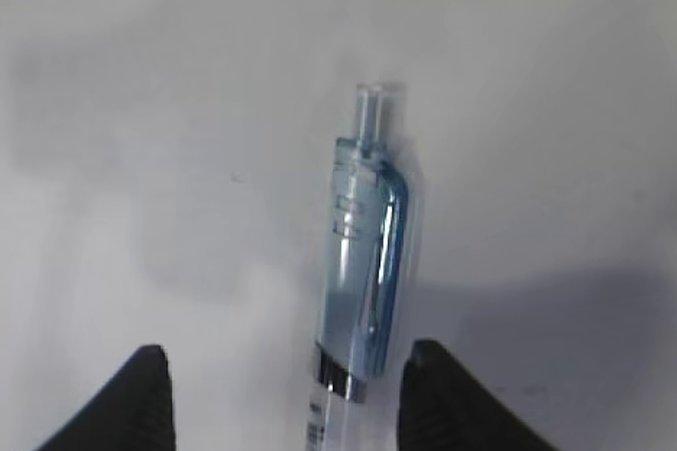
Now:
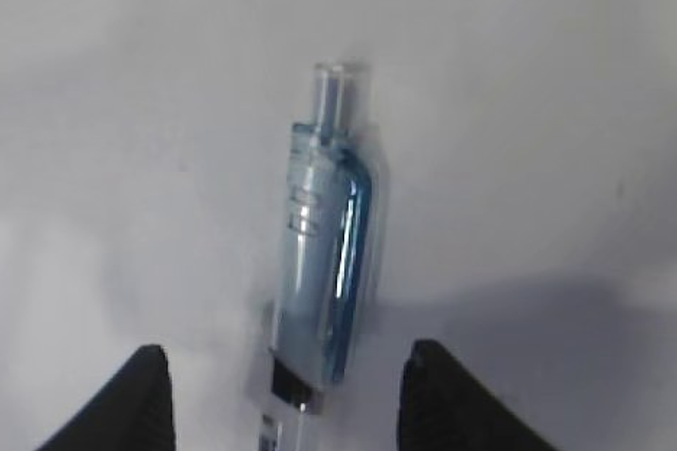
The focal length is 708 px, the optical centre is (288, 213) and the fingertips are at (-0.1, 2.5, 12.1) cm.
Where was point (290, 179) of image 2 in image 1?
[334, 189]
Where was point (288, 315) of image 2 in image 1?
[333, 312]
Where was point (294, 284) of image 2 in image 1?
[338, 283]
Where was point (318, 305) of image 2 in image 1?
[361, 303]
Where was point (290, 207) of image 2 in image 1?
[334, 214]
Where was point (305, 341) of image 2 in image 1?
[350, 336]
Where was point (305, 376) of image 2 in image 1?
[350, 368]
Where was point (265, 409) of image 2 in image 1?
[312, 398]
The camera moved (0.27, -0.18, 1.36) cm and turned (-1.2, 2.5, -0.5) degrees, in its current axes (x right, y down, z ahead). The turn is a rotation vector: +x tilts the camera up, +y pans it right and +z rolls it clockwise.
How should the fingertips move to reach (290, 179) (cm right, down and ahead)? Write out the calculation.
Same point in image 1: (334, 189)
Lens distortion: small, but the parallax is too slight for a reliable depth
Estimated depth ≈ 13.0 cm
Right of the camera = (x - centre x) × depth / focal length = (290 - 288) × 13.0 / 708 = 0.0 cm
Down from the camera = (y - centre y) × depth / focal length = (179 - 213) × 13.0 / 708 = -0.6 cm
From the fingertips = (right, down, depth) - fingertips = (0.0, -0.6, 13.0) - (-0.1, 2.5, 12.1) = (0.1, -3.1, 0.9) cm
Between the fingers? no
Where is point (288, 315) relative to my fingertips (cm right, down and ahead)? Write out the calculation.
Same point in image 1: (333, 312)
Lens distortion: small
Corrected for the turn = (333, 312) rotated by (1.2, -2.5, 0.5) degrees = (301, 297)
Disparity in y = 297 - 315 = -18 px
Pixels from centre = 297 - 213 = 84 px
Depth = (focal length × move down - pixels from centre × move ahead) / disparity = (708 × (-0.18) - 84 × 1.36) / (-18) = (-127.44 - 114.24) / (-18) = -241.68 / (-18) = 13.4 cm
Right of the camera = (x - centre x) × depth / focal length = (288 - 288) × 13.4 / 708 = 0.0 cm
Down from the camera = (y - centre y) × depth / focal length = (315 - 213) × 13.4 / 708 = 1.9 cm
From the fingertips = (right, down, depth) - fingertips = (0.0, 1.9, 13.4) - (-0.1, 2.5, 12.1) = (0.1, -0.6, 1.3) cm
Between the fingers? maybe
